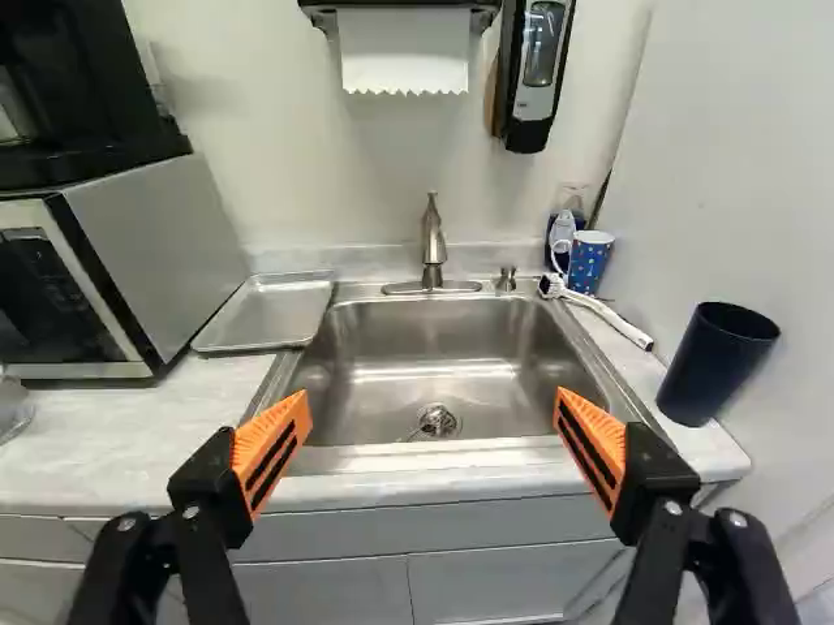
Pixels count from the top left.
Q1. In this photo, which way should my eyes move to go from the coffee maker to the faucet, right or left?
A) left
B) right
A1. B

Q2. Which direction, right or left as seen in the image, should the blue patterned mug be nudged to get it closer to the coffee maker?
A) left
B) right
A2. A

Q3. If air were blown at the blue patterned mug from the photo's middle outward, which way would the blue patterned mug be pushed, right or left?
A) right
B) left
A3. A

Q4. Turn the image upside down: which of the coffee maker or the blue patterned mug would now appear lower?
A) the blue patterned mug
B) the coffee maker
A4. B

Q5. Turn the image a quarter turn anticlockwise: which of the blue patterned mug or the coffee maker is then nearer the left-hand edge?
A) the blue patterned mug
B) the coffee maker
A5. B

